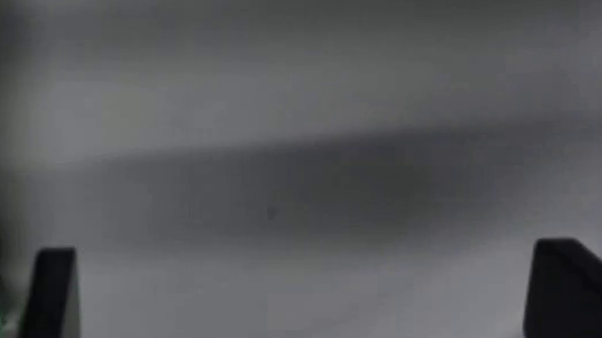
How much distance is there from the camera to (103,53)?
0.690 feet

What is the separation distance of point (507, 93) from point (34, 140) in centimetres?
13.0

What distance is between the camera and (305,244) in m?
0.258

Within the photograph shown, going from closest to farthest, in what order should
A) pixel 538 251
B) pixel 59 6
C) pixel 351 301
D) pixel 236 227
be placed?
pixel 538 251 < pixel 59 6 < pixel 236 227 < pixel 351 301

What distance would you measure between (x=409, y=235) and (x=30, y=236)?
0.114m

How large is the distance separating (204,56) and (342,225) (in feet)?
0.233

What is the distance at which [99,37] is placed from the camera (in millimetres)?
208

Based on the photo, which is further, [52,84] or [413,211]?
[413,211]

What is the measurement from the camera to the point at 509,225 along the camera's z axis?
0.268 m

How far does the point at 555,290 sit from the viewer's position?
0.159 metres

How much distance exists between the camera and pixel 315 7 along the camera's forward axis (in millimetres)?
217

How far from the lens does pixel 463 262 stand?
27.3 cm

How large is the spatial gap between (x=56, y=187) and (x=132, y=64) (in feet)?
0.142

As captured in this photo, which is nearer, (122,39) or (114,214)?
(122,39)

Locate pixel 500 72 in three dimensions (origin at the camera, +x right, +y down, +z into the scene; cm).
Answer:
(5.2, -2.6, 23.9)

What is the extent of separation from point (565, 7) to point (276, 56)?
0.245 ft

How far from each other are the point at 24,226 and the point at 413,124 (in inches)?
4.49

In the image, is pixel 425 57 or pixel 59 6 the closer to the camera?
pixel 59 6

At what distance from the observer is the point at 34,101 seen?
213 mm

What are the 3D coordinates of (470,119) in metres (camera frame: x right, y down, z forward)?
(0.046, -0.014, 0.246)

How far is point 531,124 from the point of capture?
0.250m

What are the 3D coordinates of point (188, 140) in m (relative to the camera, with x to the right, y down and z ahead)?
(-0.031, -0.008, 0.230)

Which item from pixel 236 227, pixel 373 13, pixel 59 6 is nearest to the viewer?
pixel 59 6
